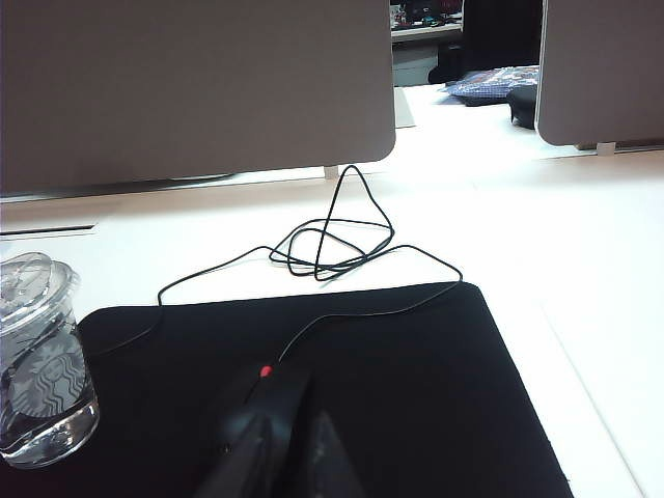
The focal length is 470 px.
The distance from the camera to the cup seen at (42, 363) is 0.267 meters.
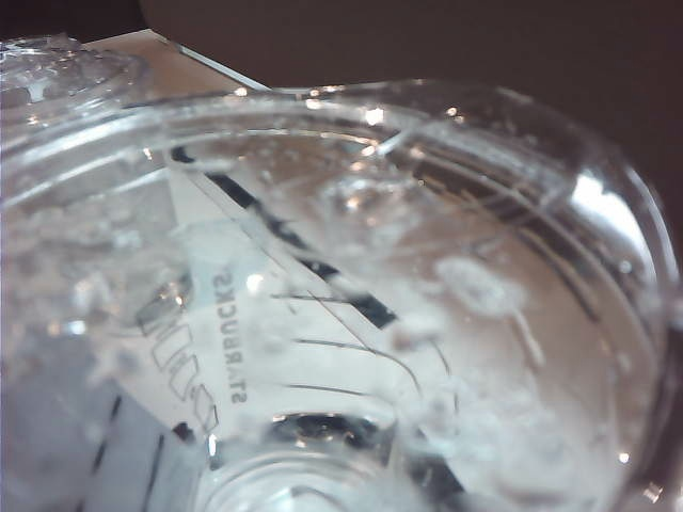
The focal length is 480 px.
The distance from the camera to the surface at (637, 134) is 0.256 meters.
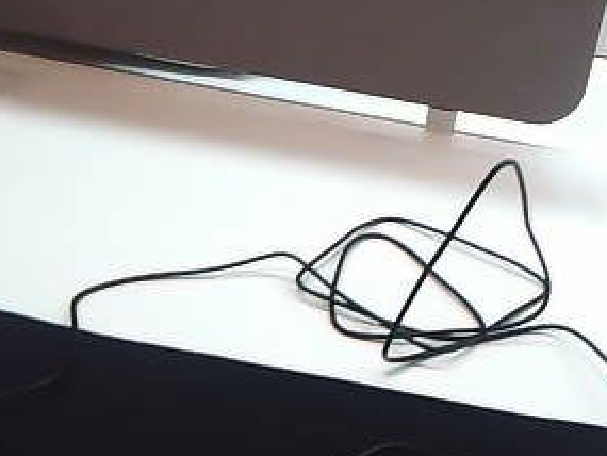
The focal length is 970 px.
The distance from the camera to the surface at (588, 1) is 0.668 meters.
